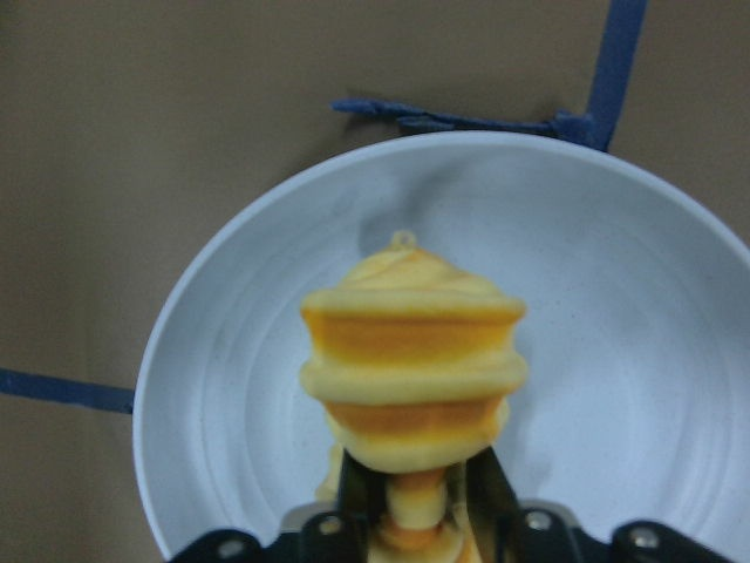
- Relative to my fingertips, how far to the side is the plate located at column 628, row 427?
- 7.2 cm to the right
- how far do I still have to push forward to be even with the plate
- about 2.3 cm
